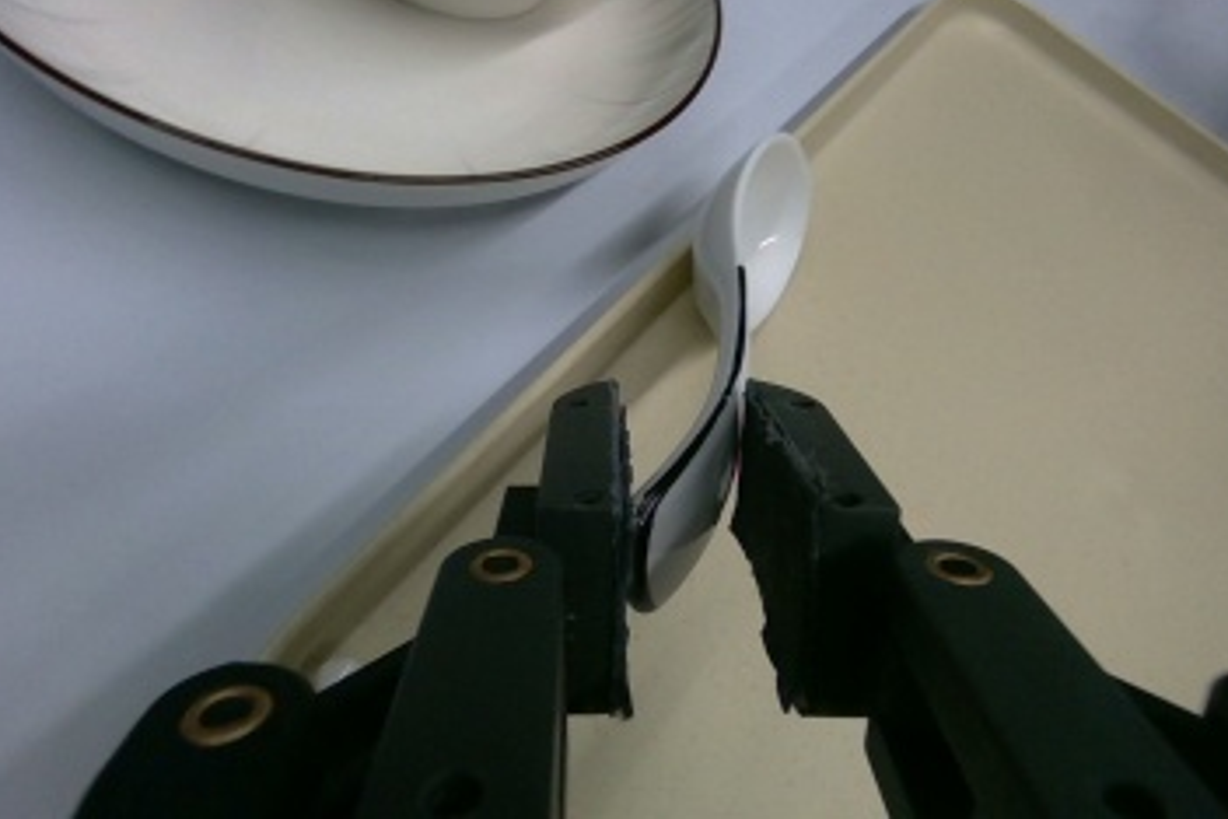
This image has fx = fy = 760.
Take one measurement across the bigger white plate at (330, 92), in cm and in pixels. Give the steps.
Actual size ≈ 12.9 cm
Edges: (57, 92), (694, 92)
Size in the image = 694 - 57 = 637 px
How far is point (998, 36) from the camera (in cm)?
30.9
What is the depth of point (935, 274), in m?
0.224
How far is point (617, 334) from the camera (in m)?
0.169
